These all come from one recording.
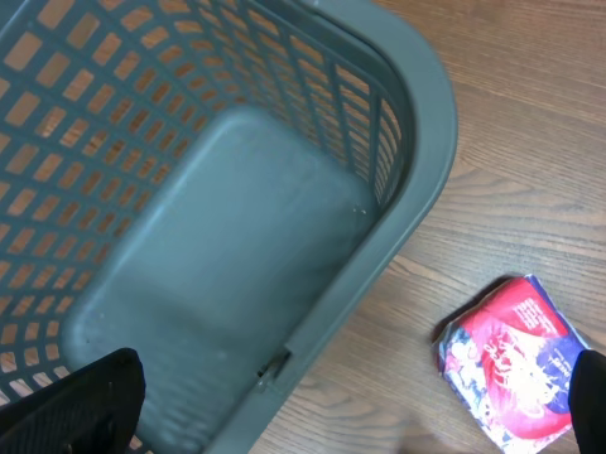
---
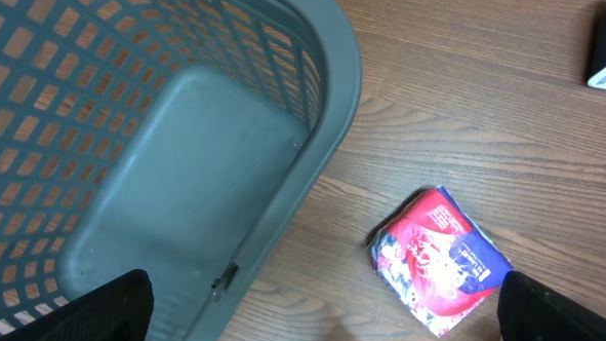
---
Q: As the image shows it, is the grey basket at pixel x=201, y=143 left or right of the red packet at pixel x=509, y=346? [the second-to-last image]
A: left
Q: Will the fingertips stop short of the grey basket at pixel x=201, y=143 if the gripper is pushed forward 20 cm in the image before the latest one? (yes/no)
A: Yes
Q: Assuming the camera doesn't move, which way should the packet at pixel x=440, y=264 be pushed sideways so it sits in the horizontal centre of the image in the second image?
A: left
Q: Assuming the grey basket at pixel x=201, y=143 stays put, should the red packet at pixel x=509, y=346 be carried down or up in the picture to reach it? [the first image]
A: up
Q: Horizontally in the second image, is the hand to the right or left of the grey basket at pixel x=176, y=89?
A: right
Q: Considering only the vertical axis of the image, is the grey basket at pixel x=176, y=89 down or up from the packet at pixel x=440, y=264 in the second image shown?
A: up
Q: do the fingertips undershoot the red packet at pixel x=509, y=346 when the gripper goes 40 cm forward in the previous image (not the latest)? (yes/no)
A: No
